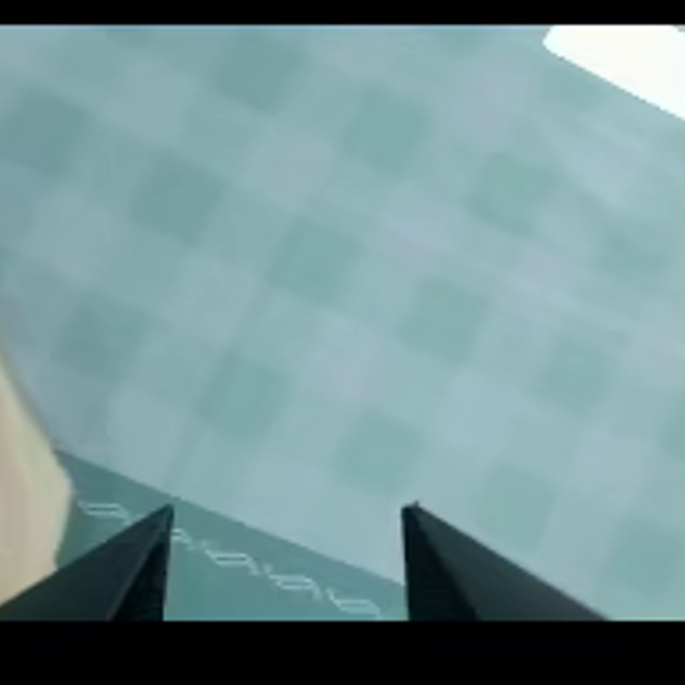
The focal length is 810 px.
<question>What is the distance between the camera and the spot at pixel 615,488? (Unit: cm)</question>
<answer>It's roughly 44.7 cm from the lens.</answer>
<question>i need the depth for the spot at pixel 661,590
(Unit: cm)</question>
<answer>I'd say 44.9 cm.</answer>
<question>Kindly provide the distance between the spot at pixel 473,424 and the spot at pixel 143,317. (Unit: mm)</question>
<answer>Around 180 mm.</answer>
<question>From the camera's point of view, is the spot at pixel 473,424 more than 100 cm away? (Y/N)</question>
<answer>N.</answer>
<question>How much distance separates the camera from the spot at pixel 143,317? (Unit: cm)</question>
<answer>The camera is 40.5 cm from the spot at pixel 143,317.</answer>
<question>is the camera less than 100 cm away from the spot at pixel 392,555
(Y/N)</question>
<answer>Y.</answer>
